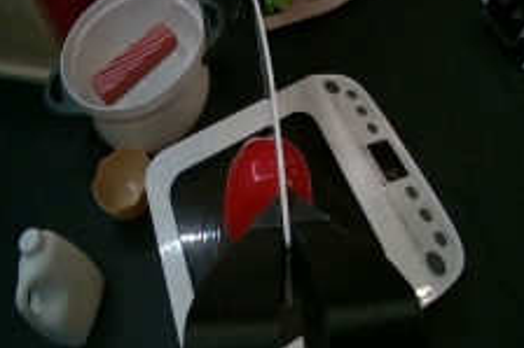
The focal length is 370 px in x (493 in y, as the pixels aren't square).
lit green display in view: no
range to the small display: 23 cm
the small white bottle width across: 5 cm
